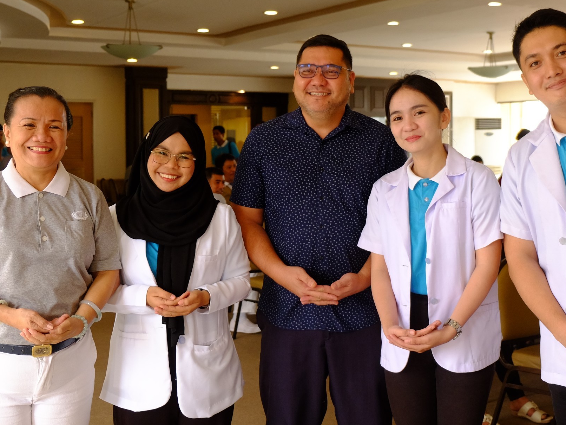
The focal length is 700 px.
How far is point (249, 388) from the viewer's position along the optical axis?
14.8 ft

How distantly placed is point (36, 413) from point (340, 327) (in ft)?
3.32

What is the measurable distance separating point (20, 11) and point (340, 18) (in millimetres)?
3820

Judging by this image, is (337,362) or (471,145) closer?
(337,362)

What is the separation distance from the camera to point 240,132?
15981 mm

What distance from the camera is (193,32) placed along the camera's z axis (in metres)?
11.0

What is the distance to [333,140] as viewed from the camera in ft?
8.50

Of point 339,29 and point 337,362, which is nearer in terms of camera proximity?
point 337,362

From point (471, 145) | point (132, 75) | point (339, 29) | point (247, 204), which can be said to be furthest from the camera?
point (471, 145)

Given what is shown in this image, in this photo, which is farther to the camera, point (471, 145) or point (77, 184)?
point (471, 145)

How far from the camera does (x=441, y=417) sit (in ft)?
7.30

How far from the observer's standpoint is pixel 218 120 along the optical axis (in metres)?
15.8

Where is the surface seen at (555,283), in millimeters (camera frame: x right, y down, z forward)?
(758, 197, 1925)

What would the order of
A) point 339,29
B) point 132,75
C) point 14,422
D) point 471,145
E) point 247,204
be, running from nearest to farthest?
point 14,422 < point 247,204 < point 339,29 < point 132,75 < point 471,145

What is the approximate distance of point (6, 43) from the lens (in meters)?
10.6

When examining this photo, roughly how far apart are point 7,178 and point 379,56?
11.6 meters

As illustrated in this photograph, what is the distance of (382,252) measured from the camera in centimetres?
237

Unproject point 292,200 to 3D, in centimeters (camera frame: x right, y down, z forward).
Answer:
(3, -5, 257)

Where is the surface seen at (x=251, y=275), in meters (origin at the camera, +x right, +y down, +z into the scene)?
(-0.25, 0.51, 5.71)

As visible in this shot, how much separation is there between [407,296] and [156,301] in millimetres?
801

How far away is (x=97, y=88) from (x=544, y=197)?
12507 millimetres

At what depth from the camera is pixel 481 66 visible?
1196 cm

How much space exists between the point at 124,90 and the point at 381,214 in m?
12.1
